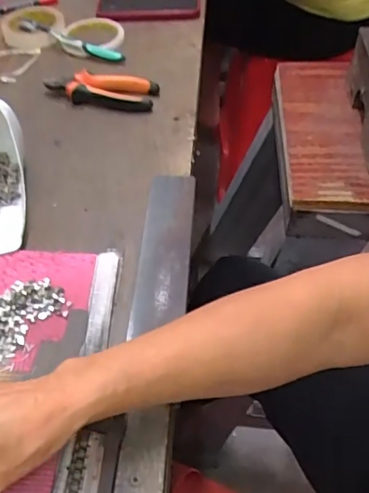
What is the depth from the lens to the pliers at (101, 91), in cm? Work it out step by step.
Edge pixels: (44, 81), (157, 96)
Physical span across the line of sight ≈ 15.1 cm
Apparent span = √((157 − 44)² + (96 − 81)²) = 114 px
Focal length ≈ 510 px
Depth = focal length × physical span / apparent span = 510 × 15.1 / 114 = 67.6 cm
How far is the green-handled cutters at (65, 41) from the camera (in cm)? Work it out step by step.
Edge pixels: (18, 24), (122, 61)
Physical span across the line of sight ≈ 16.8 cm
Apparent span = √((122 − 18)² + (61 − 24)²) = 110 px
Depth = focal length × physical span / apparent span = 510 × 16.8 / 110 = 77.9 cm
